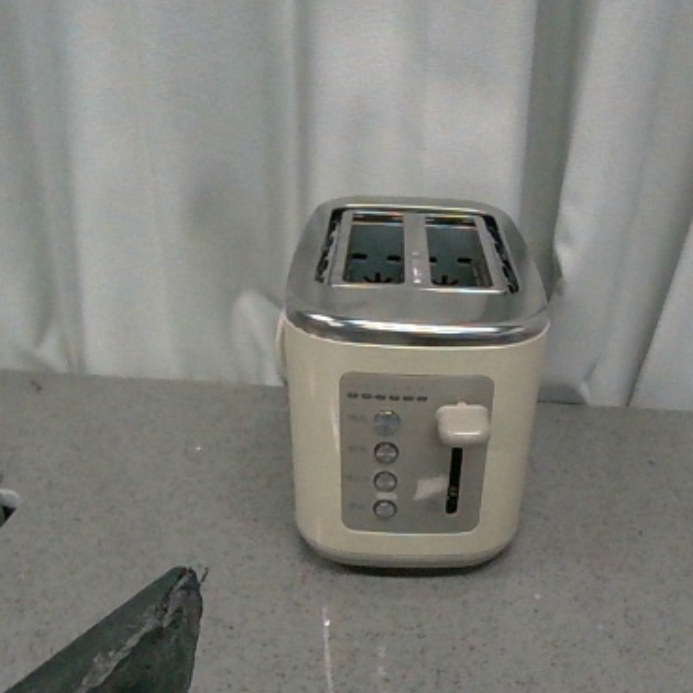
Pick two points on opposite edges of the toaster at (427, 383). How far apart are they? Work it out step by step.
Real size ≈ 14.0 cm
Edge pixels: (287, 377), (536, 389)
Apparent size = √((536 − 287)² + (389 − 377)²) = 249 px
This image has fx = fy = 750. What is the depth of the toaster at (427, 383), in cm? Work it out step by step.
Distance = focal length × real size / apparent size = 750 × 14.0 / 249 = 42.2 cm
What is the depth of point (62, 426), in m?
0.635
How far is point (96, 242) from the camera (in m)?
0.644
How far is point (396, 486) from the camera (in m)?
0.440
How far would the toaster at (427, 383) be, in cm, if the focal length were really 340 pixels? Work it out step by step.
Distance = focal length × real size / apparent size = 340 × 14.0 / 249 = 19.1 cm
